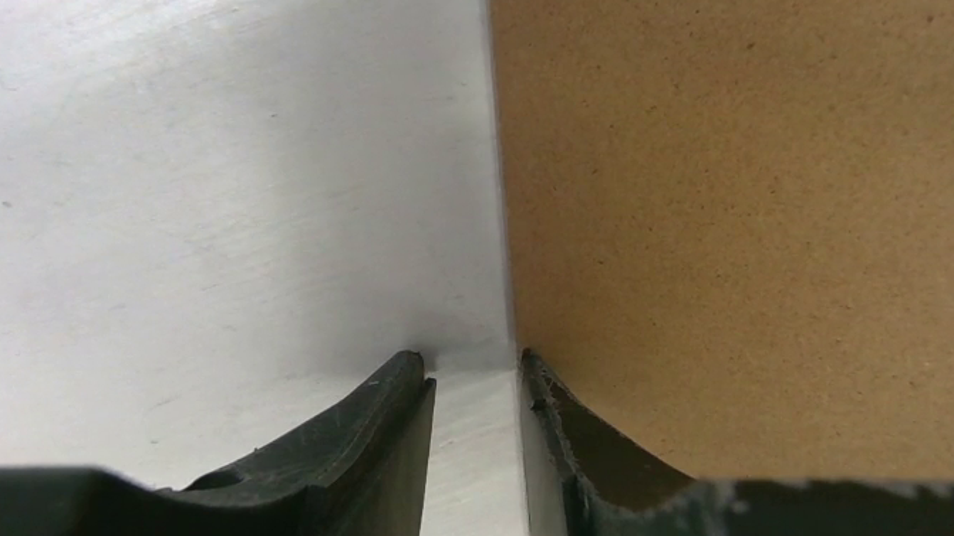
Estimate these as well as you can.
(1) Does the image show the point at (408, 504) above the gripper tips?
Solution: No.
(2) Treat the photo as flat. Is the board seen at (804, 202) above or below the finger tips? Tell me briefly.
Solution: In the photo, the board seen at (804, 202) is above the finger tips.
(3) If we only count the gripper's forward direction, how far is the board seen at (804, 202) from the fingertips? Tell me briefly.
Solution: Around 2.3 centimeters forward.
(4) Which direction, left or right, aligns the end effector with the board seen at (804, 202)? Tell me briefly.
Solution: Right, I think.
